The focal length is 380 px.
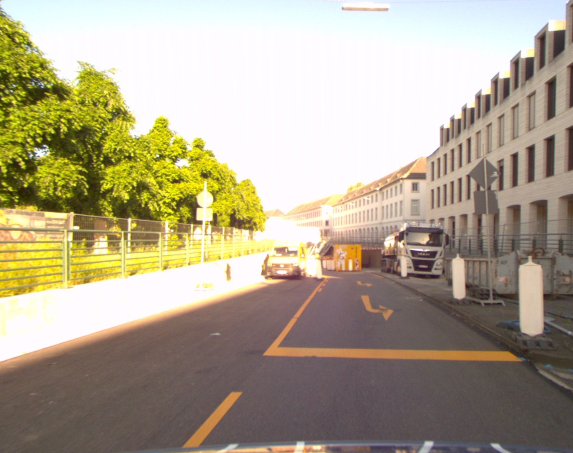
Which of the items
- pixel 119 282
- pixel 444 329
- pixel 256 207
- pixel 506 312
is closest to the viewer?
pixel 444 329

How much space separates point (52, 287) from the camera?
27.9ft

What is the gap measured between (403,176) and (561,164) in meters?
41.3

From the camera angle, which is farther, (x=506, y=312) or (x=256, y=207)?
(x=256, y=207)

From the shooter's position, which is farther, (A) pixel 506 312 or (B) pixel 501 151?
(B) pixel 501 151

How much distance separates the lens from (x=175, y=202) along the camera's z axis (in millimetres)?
27557

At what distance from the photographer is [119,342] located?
7.15 m

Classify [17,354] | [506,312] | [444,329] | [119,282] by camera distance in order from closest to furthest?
[17,354]
[444,329]
[506,312]
[119,282]

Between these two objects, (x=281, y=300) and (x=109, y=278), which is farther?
(x=281, y=300)

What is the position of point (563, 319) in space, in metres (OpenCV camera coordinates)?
(6.54, 2.19, 8.57)

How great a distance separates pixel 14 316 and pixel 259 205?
49.5 m

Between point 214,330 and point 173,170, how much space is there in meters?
20.9

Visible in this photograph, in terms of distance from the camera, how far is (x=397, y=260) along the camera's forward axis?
2488cm

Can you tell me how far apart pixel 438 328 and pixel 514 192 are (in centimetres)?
2603

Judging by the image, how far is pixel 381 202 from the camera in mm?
79370

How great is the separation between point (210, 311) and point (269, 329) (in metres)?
3.22

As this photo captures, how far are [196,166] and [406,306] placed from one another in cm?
2684

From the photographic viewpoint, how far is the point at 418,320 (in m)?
8.73

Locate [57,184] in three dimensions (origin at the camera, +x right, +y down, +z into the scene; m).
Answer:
(-8.63, -1.53, 14.88)

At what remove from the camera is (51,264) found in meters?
8.99

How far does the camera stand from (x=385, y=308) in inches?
414

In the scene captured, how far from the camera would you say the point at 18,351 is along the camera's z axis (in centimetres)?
610

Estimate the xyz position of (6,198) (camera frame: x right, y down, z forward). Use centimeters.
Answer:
(-1075, -103, 1520)
